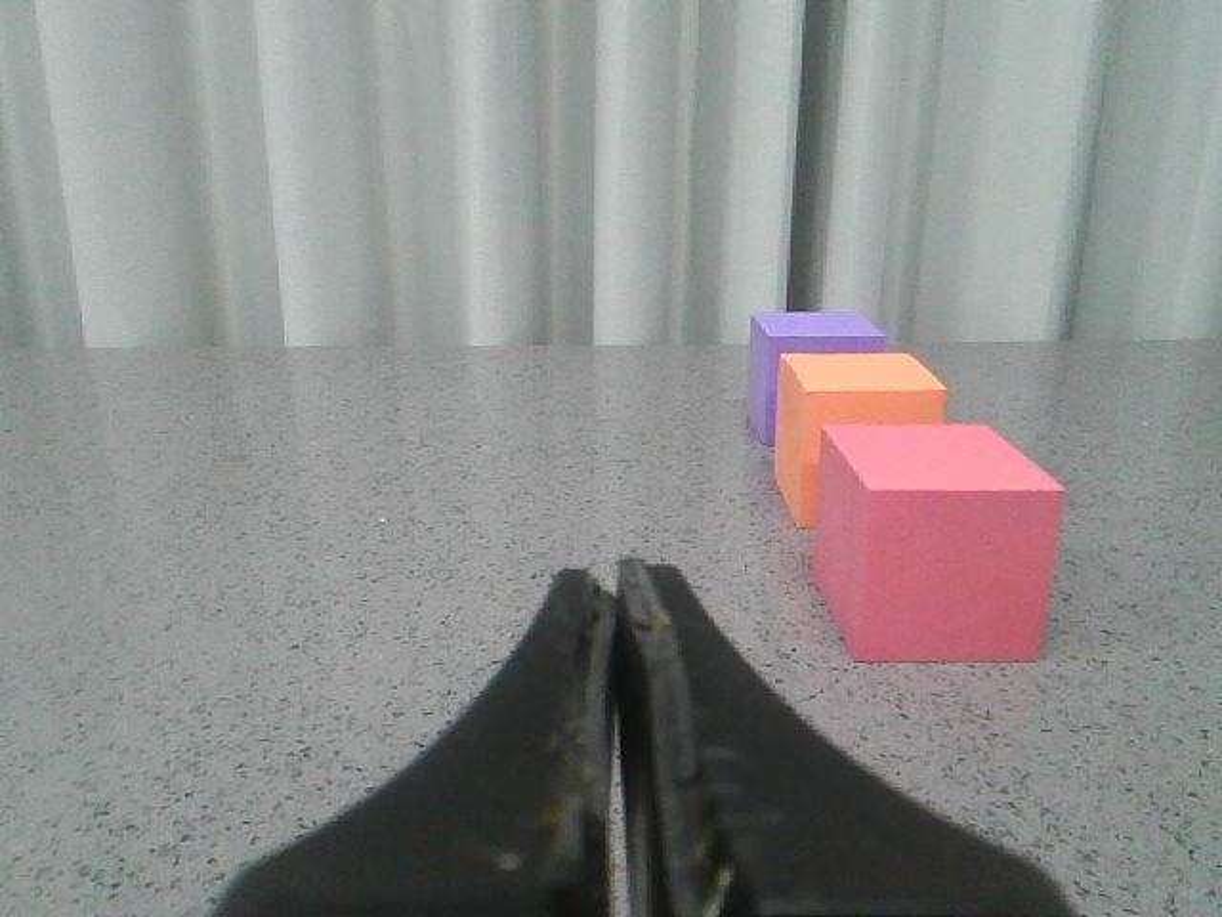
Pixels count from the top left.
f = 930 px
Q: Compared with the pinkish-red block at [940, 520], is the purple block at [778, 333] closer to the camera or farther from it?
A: farther
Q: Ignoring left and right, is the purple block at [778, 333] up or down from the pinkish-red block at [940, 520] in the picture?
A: up
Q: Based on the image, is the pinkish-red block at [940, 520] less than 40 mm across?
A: nope
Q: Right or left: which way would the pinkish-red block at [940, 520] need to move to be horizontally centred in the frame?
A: left
